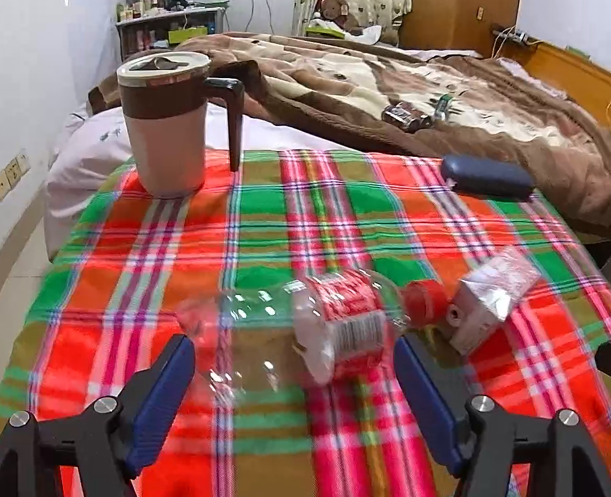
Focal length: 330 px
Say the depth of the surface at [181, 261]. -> approx. 24.6 centimeters
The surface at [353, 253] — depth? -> approx. 26.7 centimeters
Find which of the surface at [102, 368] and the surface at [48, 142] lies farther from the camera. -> the surface at [48, 142]
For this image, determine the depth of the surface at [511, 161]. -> approx. 59.6 centimeters
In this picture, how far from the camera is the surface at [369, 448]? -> approx. 15.3 centimeters
